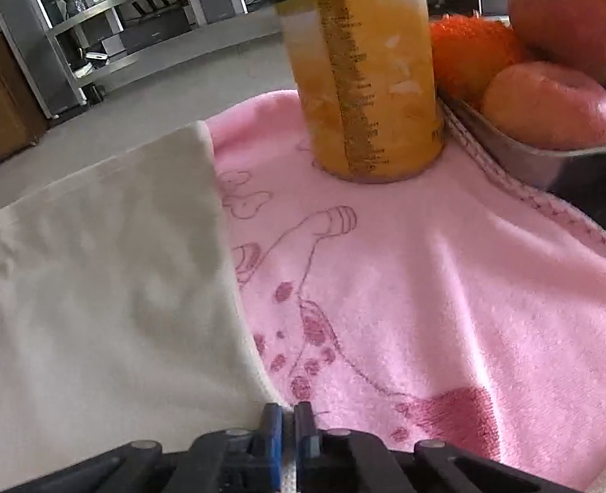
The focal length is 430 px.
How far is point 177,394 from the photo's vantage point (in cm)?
16.4

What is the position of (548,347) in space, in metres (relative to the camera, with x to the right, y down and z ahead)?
(0.098, 0.037, 0.147)

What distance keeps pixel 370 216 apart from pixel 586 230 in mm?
114

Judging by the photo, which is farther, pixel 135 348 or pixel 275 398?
pixel 135 348

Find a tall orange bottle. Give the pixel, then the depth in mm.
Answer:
[365,57], 209 mm

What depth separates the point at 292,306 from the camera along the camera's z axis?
0.190 metres

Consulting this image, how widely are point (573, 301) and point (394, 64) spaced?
0.147 meters

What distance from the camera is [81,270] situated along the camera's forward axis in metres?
0.242

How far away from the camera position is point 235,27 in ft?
6.226

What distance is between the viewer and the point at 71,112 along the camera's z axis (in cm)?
192.3

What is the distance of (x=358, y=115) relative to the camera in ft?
0.750

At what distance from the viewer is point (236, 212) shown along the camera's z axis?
253 mm

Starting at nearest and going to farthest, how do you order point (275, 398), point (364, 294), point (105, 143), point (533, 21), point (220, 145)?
point (275, 398) → point (364, 294) → point (533, 21) → point (220, 145) → point (105, 143)

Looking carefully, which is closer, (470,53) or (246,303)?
(246,303)

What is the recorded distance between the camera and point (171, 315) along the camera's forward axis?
198mm

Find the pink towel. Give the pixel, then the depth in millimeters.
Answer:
[457,317], 165 millimeters

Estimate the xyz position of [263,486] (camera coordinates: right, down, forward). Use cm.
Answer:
(-0.9, 5.3, 8.4)

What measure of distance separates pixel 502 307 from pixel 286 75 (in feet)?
5.087
